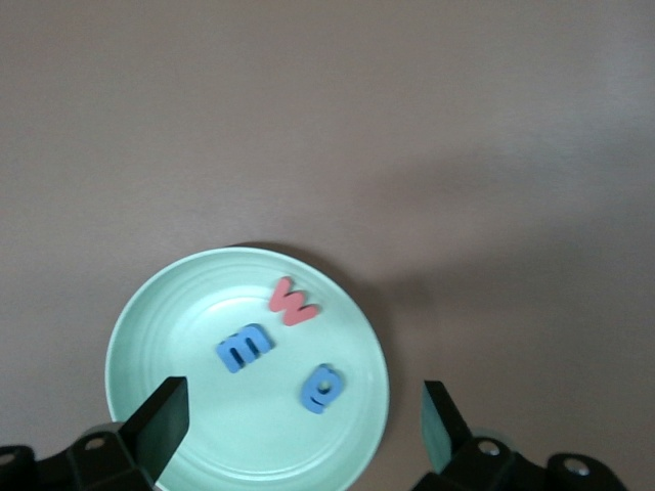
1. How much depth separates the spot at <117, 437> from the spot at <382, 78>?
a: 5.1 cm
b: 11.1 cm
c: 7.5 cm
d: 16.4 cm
d: 16.4 cm
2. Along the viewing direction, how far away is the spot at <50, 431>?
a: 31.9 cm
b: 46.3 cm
a: 31.9 cm
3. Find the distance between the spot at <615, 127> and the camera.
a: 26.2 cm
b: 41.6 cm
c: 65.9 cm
a: 26.2 cm
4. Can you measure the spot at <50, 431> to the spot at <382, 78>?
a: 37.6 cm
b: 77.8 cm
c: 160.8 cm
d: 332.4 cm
a: 37.6 cm
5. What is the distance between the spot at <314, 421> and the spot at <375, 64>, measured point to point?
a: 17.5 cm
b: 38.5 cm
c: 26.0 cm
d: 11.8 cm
c: 26.0 cm
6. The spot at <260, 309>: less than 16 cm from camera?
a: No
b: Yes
a: No
